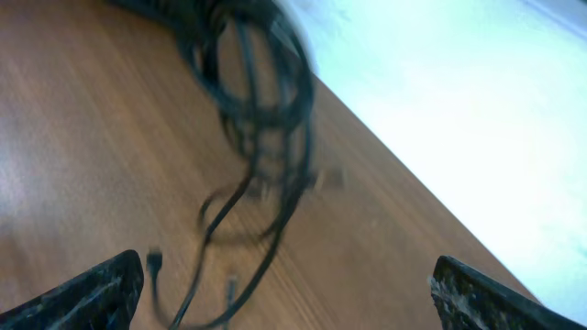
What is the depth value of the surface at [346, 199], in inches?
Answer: about 22.9 in
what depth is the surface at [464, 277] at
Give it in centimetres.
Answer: about 8.0 cm
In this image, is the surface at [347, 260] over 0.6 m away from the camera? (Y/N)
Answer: N
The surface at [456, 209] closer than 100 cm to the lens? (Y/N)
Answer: Y
